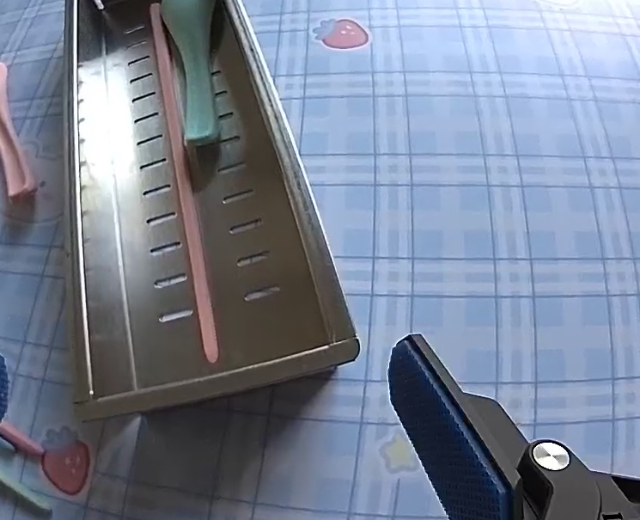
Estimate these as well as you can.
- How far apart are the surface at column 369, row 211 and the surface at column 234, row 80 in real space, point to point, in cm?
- 10.3 cm
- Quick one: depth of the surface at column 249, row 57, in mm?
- 214 mm
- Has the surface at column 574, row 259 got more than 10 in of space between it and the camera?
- no
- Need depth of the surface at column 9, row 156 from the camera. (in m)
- 0.254 m
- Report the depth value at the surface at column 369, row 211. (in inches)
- 8.9 in
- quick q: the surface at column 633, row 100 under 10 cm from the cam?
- no
